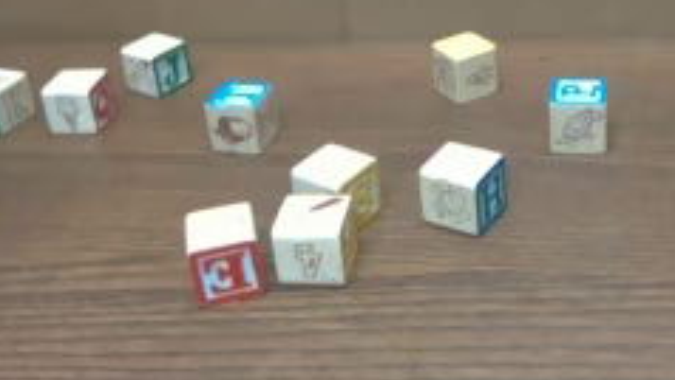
* **gripper opening for the white cube at (466,168):** 4.1 cm.
* **viewer distance to the white cube at (466,168):** 43.3 cm.
* **the pale wooden cube at (316,233) distance from viewpoint:** 39.6 cm.
* **the pale wooden cube at (316,233) grip opening:** 3.7 cm.
